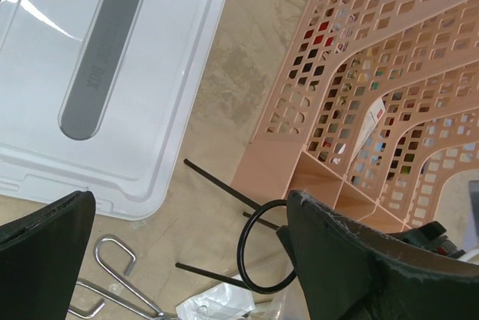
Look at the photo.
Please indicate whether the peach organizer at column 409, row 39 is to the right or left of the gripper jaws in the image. right
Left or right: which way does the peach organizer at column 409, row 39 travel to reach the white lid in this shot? left
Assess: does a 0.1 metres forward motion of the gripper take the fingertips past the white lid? no
